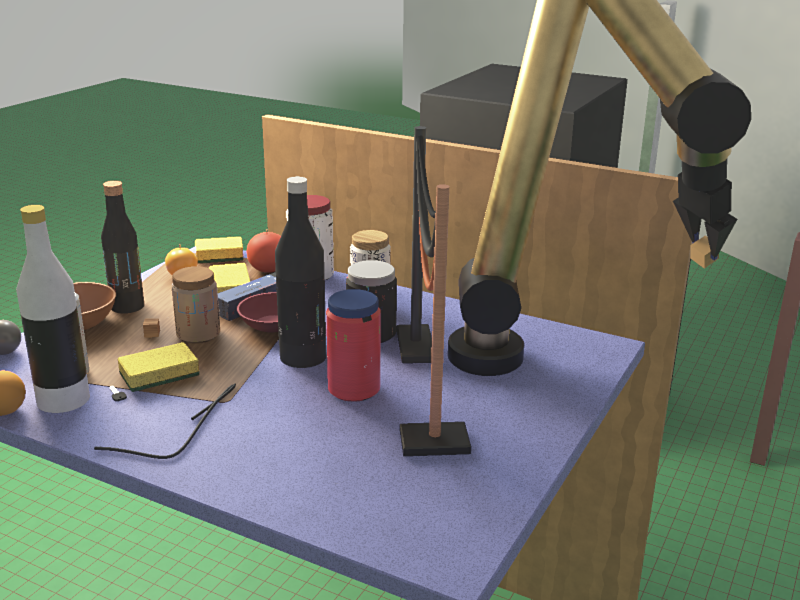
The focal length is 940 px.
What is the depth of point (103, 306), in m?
1.575
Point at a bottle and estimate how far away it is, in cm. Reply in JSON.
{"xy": [300, 285], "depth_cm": 143.4}
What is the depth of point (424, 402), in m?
1.403
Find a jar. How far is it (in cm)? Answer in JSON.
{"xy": [195, 304], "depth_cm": 152.7}
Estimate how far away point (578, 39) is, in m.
1.294
